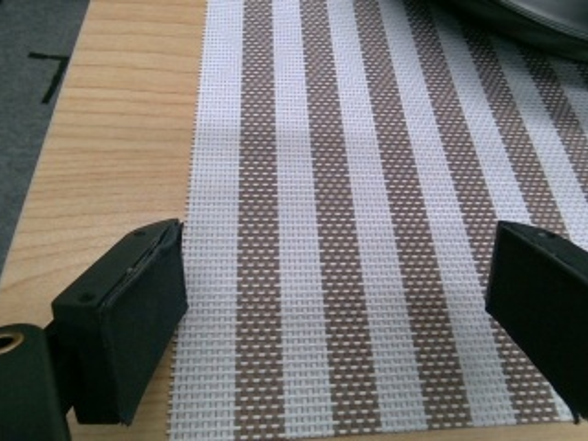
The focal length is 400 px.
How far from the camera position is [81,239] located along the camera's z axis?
0.357 ft

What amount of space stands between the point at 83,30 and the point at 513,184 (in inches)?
6.32

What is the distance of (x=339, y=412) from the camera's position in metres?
0.093

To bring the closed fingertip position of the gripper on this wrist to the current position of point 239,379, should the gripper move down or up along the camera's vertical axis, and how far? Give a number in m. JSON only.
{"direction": "down", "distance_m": 0.030}

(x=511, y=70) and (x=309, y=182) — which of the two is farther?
(x=511, y=70)

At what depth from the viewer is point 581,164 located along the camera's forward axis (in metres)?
0.136

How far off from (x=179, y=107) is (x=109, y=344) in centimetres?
9.1

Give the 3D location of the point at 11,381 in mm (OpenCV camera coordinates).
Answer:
(-36, 21, 52)

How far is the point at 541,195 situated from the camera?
12.8 cm

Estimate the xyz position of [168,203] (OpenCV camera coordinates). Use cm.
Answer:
(-3.6, -0.5, 11.6)

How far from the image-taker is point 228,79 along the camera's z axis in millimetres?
140

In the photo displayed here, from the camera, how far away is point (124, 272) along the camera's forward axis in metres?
0.068

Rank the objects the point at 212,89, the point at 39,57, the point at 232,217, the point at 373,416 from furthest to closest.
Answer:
1. the point at 39,57
2. the point at 212,89
3. the point at 232,217
4. the point at 373,416

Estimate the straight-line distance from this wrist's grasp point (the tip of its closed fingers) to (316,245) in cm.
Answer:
0.5

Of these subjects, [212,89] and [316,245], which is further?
[212,89]

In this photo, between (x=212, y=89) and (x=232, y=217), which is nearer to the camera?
(x=232, y=217)

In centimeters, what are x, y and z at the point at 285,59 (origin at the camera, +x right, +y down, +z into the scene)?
(-0.3, -5.9, 14.7)

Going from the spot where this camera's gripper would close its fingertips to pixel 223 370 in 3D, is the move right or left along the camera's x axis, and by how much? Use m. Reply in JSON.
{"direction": "left", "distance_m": 0.029}

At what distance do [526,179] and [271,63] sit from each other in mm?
97

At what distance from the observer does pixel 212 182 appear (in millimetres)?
120

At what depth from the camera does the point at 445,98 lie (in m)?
0.145

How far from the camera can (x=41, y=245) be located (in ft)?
0.352

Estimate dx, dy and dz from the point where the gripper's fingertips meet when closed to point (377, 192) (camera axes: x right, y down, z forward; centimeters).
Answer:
(1.4, -1.6, 1.0)

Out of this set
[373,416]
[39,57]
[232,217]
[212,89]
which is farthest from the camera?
[39,57]

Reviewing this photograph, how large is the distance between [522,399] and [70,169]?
0.454 ft

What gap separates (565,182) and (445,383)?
0.082 m
